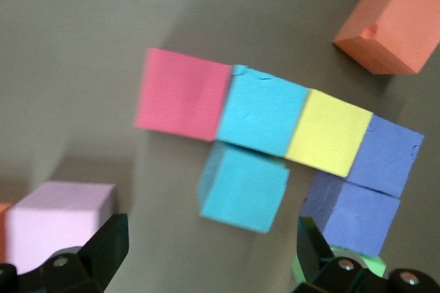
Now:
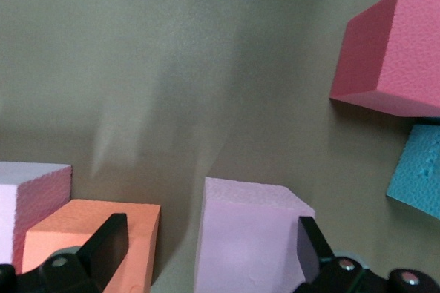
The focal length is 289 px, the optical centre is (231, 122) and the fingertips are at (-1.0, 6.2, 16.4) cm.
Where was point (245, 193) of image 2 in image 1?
[60, 197]
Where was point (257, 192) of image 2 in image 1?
[73, 195]
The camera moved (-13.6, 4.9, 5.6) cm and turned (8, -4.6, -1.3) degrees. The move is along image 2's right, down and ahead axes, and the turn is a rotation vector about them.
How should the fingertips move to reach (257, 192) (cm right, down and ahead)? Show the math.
Match in image 1: (73, 195)
Lens distortion: small
Without the rotation = (73, 195) rotated by (-8, 4.6, 1.3) degrees = (94, 232)
Shift in x = 94 - 257 = -163 px
Pixels from centre = 94 - 231 = -137 px
Depth = (focal length * move right - pixels from centre * move ahead) / shift = (289 * (-13.6) - (-137) * 5.6) / (-163) = (-3930.4 - (-767.2)) / (-163) = -3163.2 / (-163) = 19.4 cm
Right of the camera = (x - centre x) * depth / focal length = (257 - 231) * 19.4 / 289 = 1.7 cm
Down from the camera = (y - centre y) * depth / focal length = (192 - 122) * 19.4 / 289 = 4.7 cm
Offset = (right, down, depth) - fingertips = (1.7, 4.7, 19.4) - (-1.0, 6.2, 16.4) = (2.7, -1.5, 3.0) cm
Between the fingers? no
